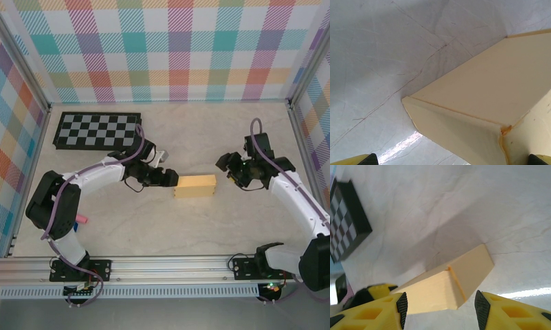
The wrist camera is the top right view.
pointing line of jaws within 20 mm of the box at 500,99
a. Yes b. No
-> b.
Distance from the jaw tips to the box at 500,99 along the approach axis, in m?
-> 0.020 m
